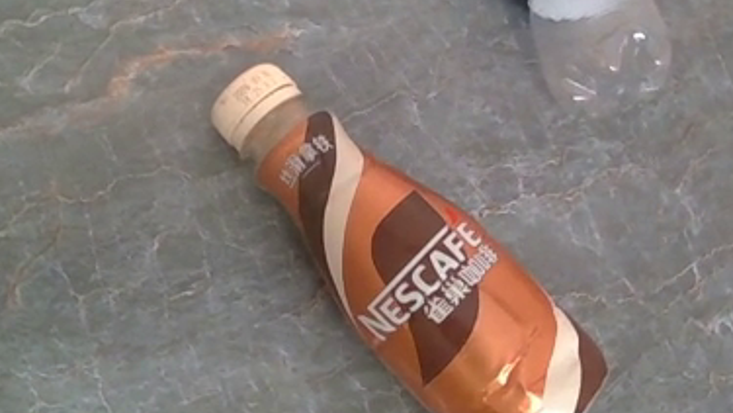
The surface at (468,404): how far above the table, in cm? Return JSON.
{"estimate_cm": 4.3}

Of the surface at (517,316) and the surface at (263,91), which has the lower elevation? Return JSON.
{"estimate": "surface at (263,91)"}

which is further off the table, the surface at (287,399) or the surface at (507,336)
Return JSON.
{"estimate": "surface at (507,336)"}

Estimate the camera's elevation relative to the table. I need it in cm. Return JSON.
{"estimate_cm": 25.2}

